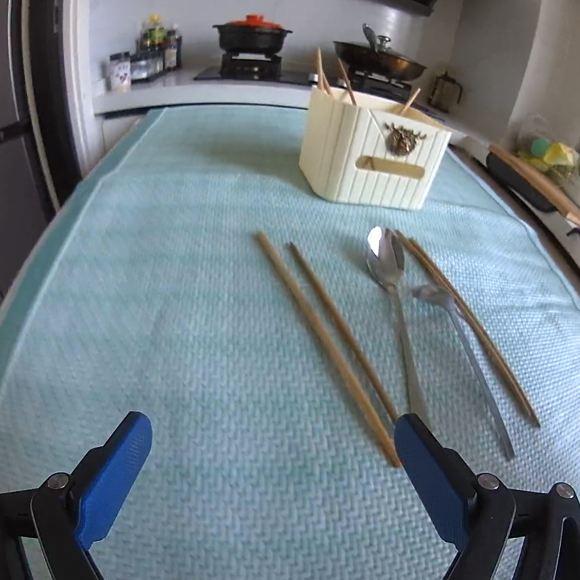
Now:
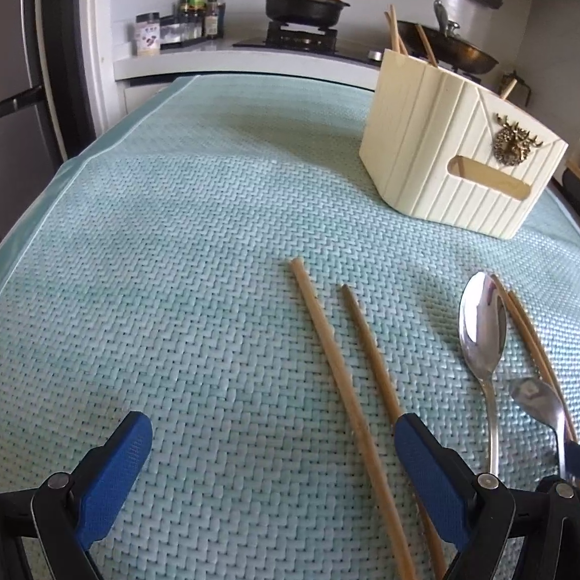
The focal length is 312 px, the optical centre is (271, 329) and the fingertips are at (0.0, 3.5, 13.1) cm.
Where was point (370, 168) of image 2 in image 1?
[306, 173]
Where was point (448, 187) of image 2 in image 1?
[358, 179]
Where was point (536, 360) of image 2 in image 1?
[435, 278]
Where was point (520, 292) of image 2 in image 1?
[424, 241]
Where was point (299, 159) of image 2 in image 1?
[256, 171]
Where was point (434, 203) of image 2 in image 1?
[350, 190]
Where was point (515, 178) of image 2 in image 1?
[410, 164]
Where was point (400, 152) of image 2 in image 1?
[323, 160]
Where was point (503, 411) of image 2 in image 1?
[408, 305]
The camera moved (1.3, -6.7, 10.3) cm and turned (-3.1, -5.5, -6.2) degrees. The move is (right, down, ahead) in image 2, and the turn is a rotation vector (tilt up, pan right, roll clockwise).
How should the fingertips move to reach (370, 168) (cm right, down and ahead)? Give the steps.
Same point in image 1: (306, 173)
Lens distortion: too large to triangulate
Depth: about 24.7 cm
Right of the camera: about 9.0 cm
Down from the camera: about -14.7 cm
From the fingertips = (right, down, depth) - fingertips = (9.0, -14.7, 24.7) - (0.0, 3.5, 13.1) = (9.0, -18.2, 11.6) cm
Is that point where the fingertips would close? no
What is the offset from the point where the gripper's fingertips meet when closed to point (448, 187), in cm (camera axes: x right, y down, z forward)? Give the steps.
Same point in image 1: (358, 179)
Lens distortion: too large to triangulate
Depth: about 19.4 cm
Right of the camera: about 13.7 cm
Down from the camera: about -10.9 cm
From the fingertips = (right, down, depth) - fingertips = (13.7, -10.9, 19.4) - (0.0, 3.5, 13.1) = (13.7, -14.4, 6.3) cm
Is that point where the fingertips would close? no
